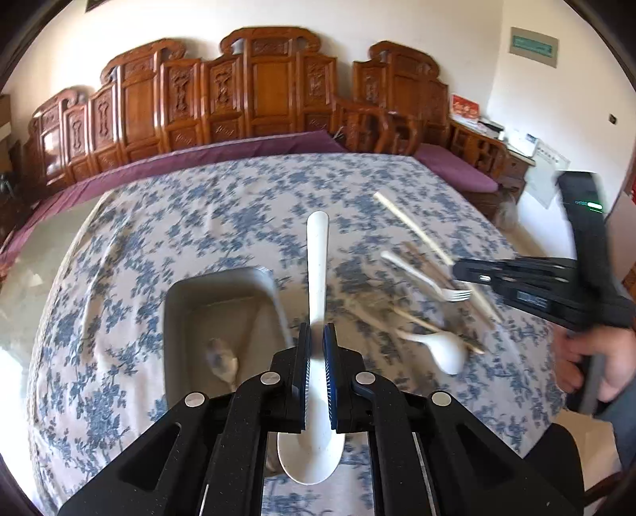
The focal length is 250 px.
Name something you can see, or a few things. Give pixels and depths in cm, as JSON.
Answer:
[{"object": "metal spoon", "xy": [223, 362], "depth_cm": 22.7}, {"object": "white soup spoon", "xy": [316, 278], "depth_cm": 13.2}, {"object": "grey tray", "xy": [223, 278], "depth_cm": 26.1}]

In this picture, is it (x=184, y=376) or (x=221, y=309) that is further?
(x=221, y=309)

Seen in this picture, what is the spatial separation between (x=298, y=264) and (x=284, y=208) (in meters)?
0.147

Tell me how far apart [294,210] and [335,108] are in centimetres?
99.7

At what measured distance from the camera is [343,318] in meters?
0.293

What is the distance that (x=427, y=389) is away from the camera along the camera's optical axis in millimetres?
231

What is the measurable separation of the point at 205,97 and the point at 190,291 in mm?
1179

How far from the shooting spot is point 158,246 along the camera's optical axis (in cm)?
35.5

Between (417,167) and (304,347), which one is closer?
(304,347)

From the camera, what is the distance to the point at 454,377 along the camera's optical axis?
9.48 inches

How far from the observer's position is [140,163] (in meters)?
0.903

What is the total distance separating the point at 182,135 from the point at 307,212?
3.418 feet

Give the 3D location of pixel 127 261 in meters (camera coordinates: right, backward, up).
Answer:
(-0.321, -0.321, 0.014)

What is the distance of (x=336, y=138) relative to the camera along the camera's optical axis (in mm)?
1092

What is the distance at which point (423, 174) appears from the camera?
2.123ft

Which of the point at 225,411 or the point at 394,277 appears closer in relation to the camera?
the point at 225,411

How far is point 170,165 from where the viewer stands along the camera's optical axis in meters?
0.859

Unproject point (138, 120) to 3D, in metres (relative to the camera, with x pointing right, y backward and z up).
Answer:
(-0.935, -0.834, 0.781)
